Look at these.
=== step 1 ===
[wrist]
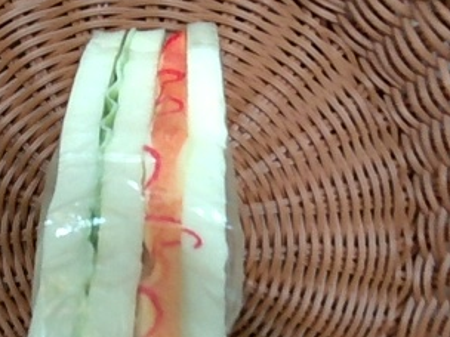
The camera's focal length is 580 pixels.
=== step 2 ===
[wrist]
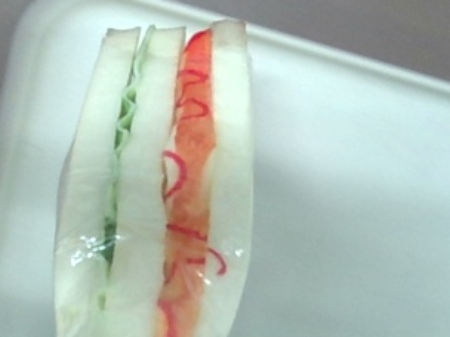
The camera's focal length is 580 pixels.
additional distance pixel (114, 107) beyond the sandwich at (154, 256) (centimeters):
2.5
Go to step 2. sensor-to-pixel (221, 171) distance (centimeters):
14.8
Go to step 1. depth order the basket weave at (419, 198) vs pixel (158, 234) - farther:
basket weave at (419, 198)
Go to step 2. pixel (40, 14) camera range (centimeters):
25.1
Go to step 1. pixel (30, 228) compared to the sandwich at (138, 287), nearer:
sandwich at (138, 287)
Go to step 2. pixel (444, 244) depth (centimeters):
27.8
